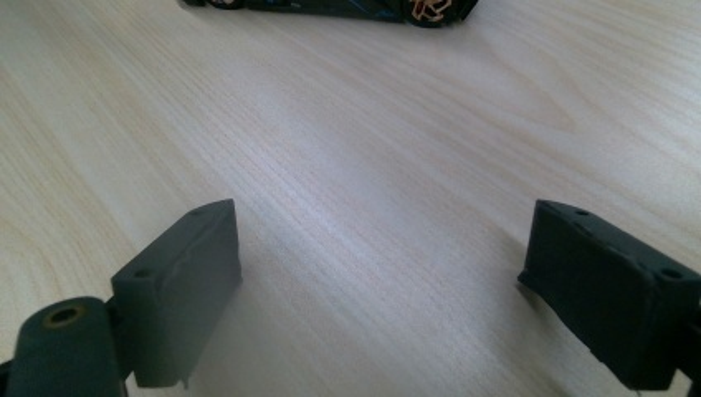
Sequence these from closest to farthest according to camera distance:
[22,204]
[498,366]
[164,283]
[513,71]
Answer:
[164,283], [498,366], [22,204], [513,71]

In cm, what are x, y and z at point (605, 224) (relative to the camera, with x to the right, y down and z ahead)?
(5.3, 0.5, 7.4)

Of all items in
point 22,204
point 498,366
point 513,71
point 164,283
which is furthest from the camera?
point 513,71

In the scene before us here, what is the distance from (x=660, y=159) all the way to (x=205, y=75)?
0.552ft

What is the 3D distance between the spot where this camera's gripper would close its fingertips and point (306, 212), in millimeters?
23

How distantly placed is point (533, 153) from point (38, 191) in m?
0.17

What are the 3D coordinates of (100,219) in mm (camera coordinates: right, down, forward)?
(-79, 7, 113)

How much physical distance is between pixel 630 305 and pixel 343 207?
0.246 feet

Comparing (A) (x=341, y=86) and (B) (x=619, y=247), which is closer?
(B) (x=619, y=247)

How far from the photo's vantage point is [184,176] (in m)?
0.12

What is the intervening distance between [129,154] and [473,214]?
11.8cm

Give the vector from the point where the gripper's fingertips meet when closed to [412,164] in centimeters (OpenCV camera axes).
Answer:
(1.2, -1.8, 0.9)

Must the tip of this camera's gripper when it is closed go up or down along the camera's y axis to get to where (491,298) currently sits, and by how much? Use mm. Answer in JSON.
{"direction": "down", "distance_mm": 22}

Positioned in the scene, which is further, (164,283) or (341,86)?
(341,86)

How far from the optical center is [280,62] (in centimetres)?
14.6

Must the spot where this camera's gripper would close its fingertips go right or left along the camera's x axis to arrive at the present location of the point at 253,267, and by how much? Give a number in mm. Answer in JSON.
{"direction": "left", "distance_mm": 37}

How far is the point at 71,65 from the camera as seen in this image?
14.6 cm

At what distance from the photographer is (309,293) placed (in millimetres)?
102

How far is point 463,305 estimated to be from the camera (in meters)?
0.10

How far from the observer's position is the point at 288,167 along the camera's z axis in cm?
12.2

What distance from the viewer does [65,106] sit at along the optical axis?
13.6 centimetres

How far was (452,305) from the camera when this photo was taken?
0.327 feet

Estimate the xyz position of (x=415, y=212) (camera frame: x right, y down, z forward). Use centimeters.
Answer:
(2.1, 0.5, 11.3)

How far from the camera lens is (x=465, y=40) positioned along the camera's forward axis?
0.15 m

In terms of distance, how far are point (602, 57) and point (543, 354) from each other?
0.12m

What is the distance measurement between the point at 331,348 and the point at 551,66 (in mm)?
134

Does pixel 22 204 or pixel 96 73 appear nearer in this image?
pixel 22 204
